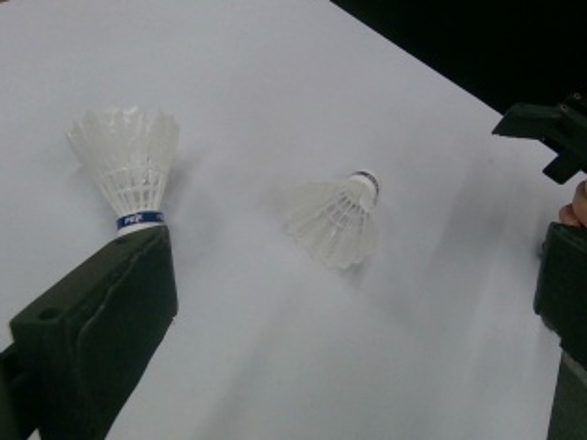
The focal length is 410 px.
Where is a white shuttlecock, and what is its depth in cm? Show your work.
Position in the image: (330, 220)
Endpoints: (287, 220), (373, 220)
Size in pixels = 373 - 287 = 86 px
Actual size ~ 6.7 cm
Depth = focal length * actual size / size in pixels = 410 * 6.7 / 86 = 31.9 cm
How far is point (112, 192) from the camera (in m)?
0.225
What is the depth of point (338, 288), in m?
0.270
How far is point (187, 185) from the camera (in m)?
0.275
